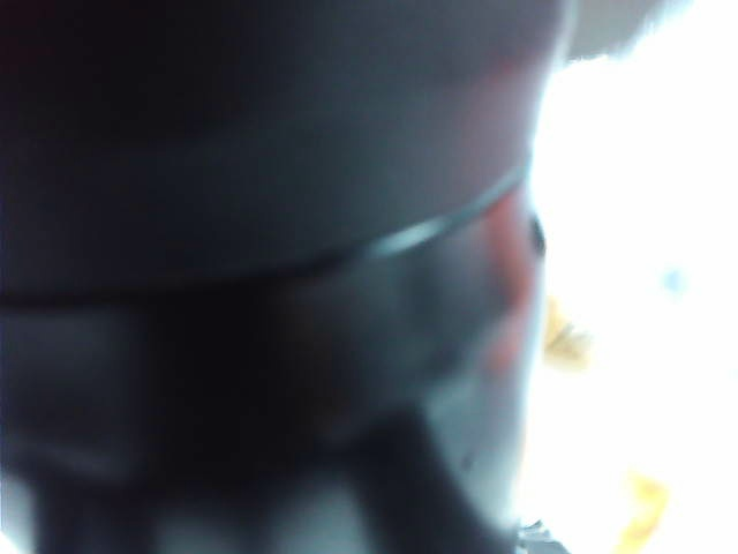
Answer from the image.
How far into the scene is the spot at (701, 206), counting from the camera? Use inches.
I'd say 10.0 inches.

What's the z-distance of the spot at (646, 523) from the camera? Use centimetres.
Estimated at 23.7 centimetres.

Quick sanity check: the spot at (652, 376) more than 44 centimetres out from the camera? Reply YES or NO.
NO

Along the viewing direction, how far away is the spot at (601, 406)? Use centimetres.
Roughly 29.0 centimetres.

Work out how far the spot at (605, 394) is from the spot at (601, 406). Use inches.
Around 0.3 inches, point to point.

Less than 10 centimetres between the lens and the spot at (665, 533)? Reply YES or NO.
NO

